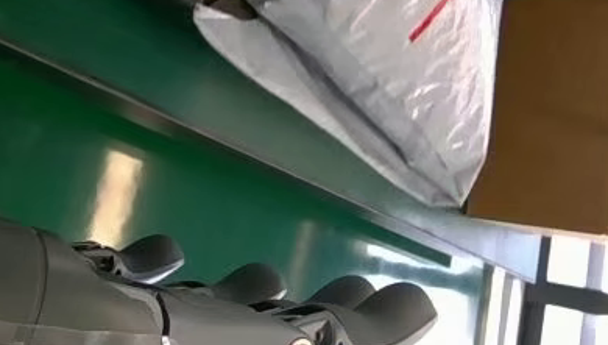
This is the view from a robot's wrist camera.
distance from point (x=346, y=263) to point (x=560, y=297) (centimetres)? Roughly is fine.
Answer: 280 cm.
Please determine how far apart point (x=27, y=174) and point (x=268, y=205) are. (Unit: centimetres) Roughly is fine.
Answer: 18 cm.
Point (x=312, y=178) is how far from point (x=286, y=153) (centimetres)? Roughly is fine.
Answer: 3 cm.
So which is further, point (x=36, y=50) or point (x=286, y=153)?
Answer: Point (x=286, y=153).
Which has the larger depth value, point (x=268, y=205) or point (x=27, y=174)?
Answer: Point (x=268, y=205).
